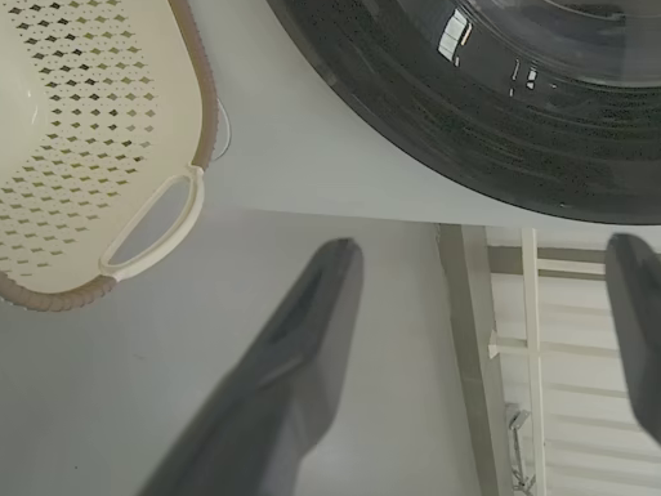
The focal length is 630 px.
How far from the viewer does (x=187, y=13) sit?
50.3cm

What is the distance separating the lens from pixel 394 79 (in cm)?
42.8

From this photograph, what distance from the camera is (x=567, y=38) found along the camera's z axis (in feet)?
1.360

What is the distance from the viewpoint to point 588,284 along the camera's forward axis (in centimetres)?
181.7

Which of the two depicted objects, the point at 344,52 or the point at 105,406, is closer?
the point at 344,52

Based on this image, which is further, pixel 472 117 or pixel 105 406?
pixel 105 406

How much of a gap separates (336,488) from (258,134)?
0.847 meters

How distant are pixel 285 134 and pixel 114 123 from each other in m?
0.137

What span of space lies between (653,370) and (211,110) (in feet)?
1.665

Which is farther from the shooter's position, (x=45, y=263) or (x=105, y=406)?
(x=105, y=406)

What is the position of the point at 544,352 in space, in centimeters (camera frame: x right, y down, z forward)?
(69.4, 35.0, 198.4)

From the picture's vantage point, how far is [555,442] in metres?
2.286

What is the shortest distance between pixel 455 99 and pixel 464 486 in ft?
6.474

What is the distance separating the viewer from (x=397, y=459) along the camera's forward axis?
1515 millimetres

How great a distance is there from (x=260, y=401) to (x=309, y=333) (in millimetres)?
12

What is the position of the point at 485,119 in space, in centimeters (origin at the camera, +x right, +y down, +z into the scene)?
(10.8, -9.1, 42.9)

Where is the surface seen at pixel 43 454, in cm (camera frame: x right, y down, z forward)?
(-24.1, 17.7, 62.0)

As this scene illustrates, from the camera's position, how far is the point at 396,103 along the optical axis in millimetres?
437

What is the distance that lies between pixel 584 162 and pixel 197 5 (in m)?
0.319

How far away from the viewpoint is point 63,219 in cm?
50.7

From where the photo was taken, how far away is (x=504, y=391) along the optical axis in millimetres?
2198
